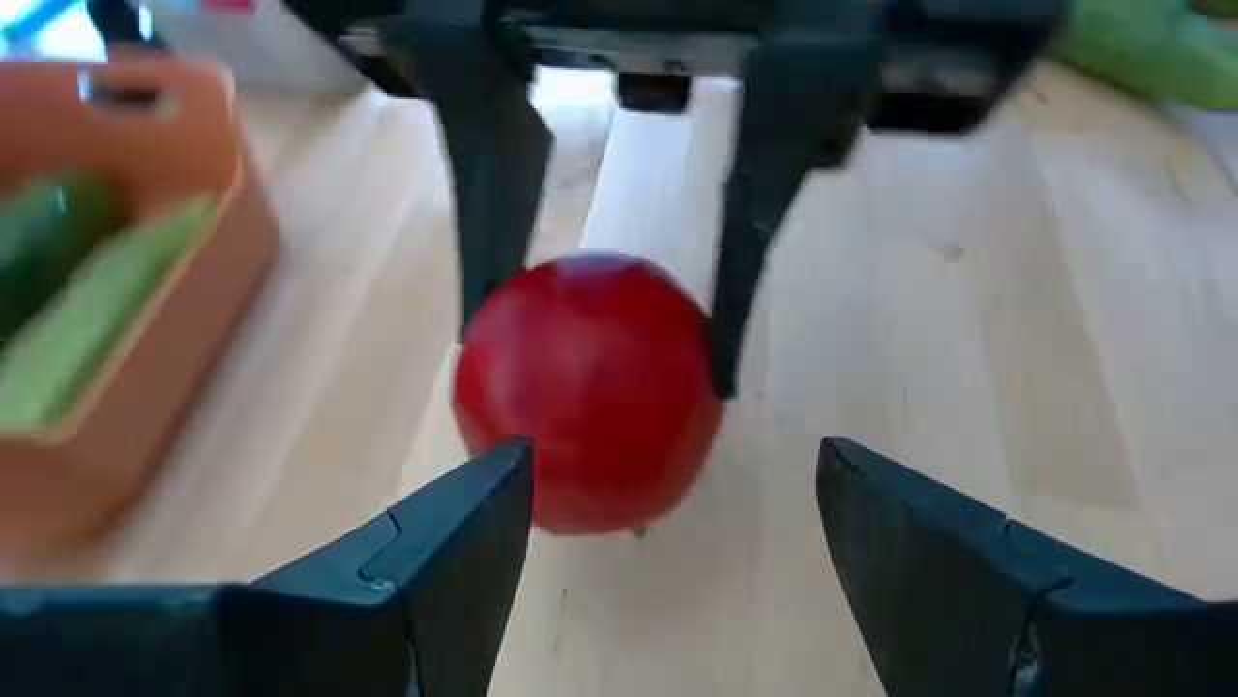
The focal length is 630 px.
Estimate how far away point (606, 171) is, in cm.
34.2
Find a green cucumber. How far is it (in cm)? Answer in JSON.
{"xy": [58, 349], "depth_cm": 23.1}
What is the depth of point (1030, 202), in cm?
31.7
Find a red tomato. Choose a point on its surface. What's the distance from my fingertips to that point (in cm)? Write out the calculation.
Where the fingertips would meet: at (682, 465), depth ≈ 11.0 cm
Red tomato: at (583, 374), depth ≈ 13.6 cm
Ahead = object depth - fingertip depth = 13.6 - 11.0 = 2.6 cm
Right of the fingertips ≈ -1.9 cm
Down from the fingertips ≈ -1.5 cm
Distance = √(ahead² + right² + down²) = √(2.6² + (-1.9)² + (-1.5)²) = 3.6 cm
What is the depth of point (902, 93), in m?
0.154
